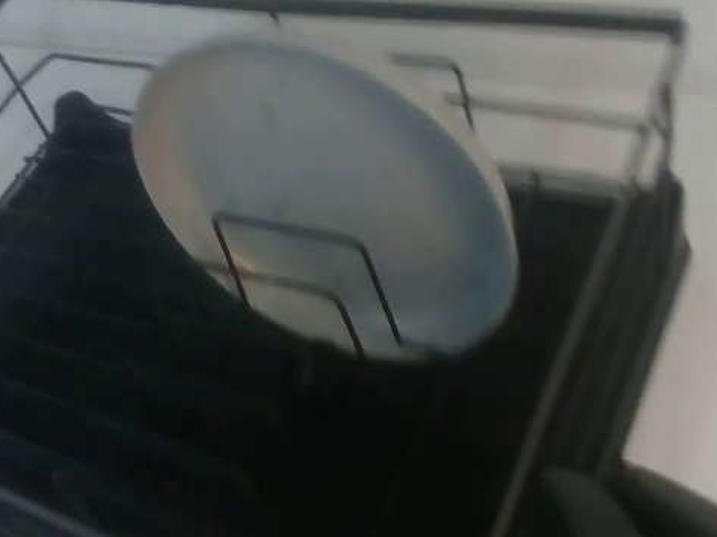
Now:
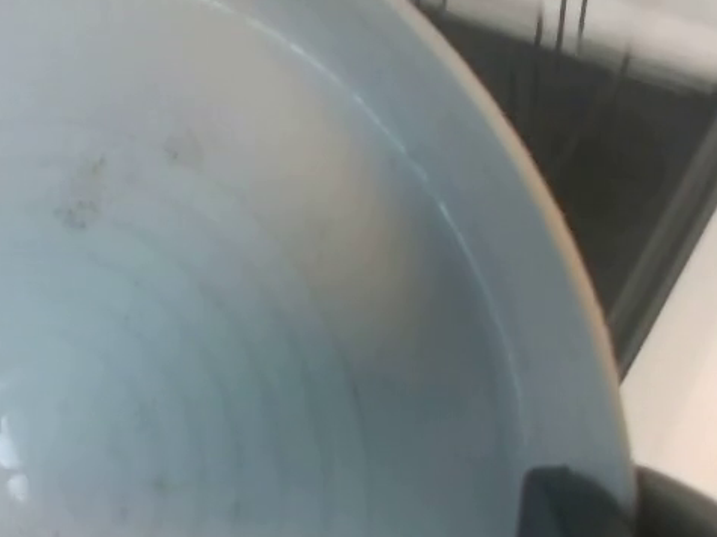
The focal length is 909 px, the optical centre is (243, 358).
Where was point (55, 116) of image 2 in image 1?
out of view
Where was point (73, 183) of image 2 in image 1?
out of view
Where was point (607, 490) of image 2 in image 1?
on the gripper
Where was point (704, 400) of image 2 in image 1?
out of view
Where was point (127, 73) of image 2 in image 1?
out of view
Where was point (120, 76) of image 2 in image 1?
out of view
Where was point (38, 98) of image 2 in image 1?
out of view
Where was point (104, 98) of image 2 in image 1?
out of view
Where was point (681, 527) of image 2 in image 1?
on the gripper
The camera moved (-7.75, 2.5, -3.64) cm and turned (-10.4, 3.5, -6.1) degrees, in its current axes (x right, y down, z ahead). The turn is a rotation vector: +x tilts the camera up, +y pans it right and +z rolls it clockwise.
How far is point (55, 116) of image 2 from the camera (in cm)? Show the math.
Match in image 1: out of view, so can't triangulate
Depth ≈ 14.4 cm
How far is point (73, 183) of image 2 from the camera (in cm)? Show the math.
Match in image 1: out of view, so can't triangulate
Depth ≈ 14.9 cm
